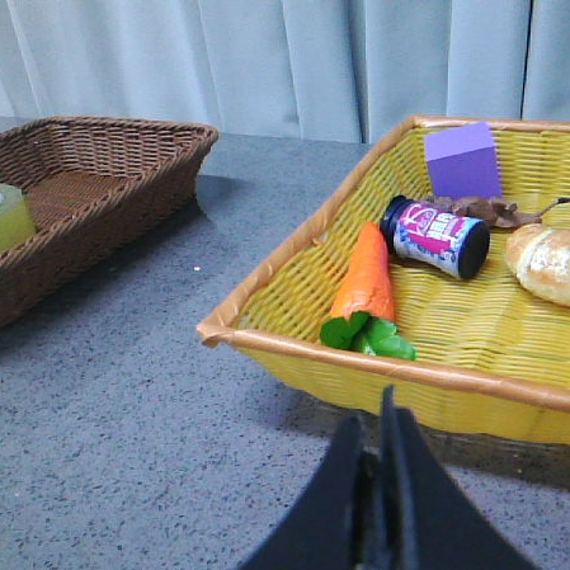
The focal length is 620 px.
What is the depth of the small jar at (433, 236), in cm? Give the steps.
True size ≈ 8.7 cm
Endpoints: (382, 219), (486, 254)
Size in pixels = √((486 - 382)² + (254 - 219)²) = 110 px
Distance from the camera = focal length · true size / size in pixels = 620 · 8.7 / 110 = 49.0 cm
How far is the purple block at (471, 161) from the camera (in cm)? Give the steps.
True size ≈ 5.7 cm
Endpoints: (428, 168), (495, 158)
Size in pixels = √((495 - 428)² + (168 - 158)²) = 68 px
Distance from the camera = focal length · true size / size in pixels = 620 · 5.7 / 68 = 52.0 cm
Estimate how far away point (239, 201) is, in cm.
66.4
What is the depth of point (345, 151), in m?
0.782
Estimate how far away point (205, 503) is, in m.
0.325
